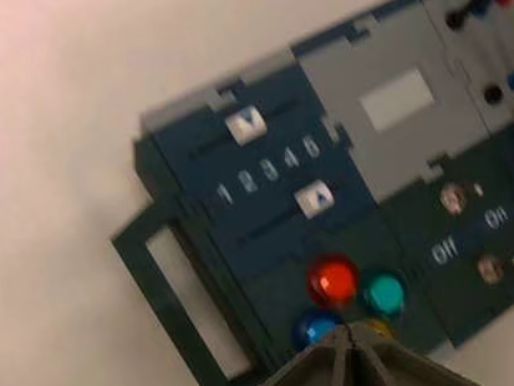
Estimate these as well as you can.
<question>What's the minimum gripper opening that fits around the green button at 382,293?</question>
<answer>0.025m</answer>
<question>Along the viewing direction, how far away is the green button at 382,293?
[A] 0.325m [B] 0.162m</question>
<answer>A</answer>
